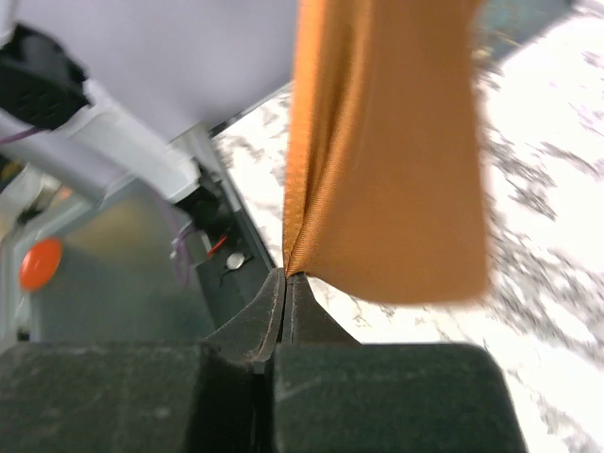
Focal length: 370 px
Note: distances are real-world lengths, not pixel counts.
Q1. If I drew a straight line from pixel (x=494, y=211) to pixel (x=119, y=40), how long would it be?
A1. 69.9 centimeters

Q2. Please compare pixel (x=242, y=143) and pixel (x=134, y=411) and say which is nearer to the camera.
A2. pixel (x=134, y=411)

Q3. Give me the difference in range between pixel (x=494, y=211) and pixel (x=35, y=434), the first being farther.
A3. 51.8 centimeters

